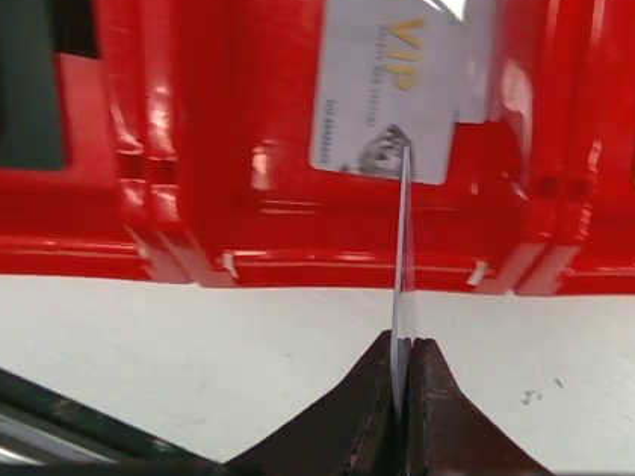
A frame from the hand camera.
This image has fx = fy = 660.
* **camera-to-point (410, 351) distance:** 12.8 centimetres
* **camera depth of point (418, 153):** 26.4 centimetres
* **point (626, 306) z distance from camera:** 28.4 centimetres
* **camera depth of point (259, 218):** 26.7 centimetres
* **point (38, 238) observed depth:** 25.1 centimetres
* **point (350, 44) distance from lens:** 25.8 centimetres
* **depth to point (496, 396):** 30.3 centimetres
